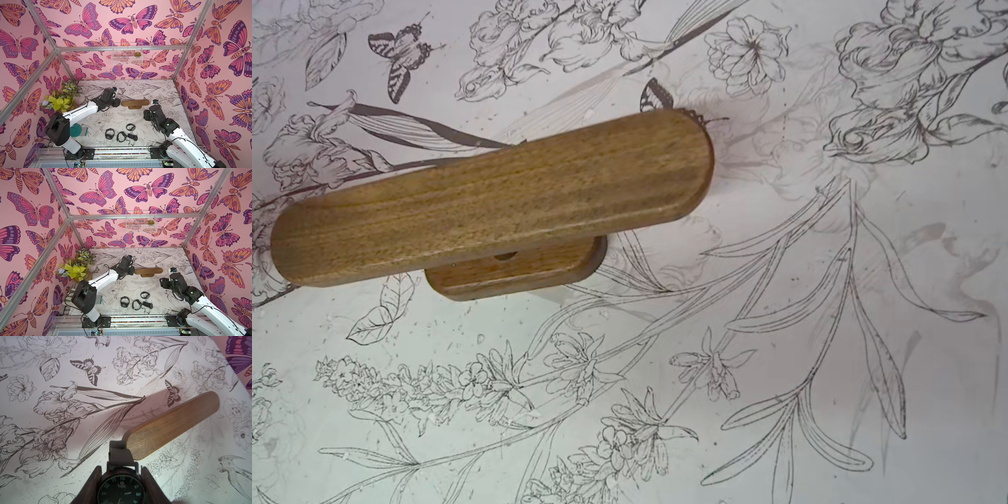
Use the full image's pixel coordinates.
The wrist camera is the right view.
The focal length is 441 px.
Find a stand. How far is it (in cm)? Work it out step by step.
Pixel: (494, 200)
Edges: (284, 277), (712, 171)
Size in the image = √((712 - 284)² + (277 - 171)²) = 441 px
Real size ≈ 24.3 cm
Depth = focal length × real size / size in the image = 441 × 24.3 / 441 = 24.3 cm
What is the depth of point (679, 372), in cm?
25.6
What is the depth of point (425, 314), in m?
0.320
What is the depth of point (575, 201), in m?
0.217
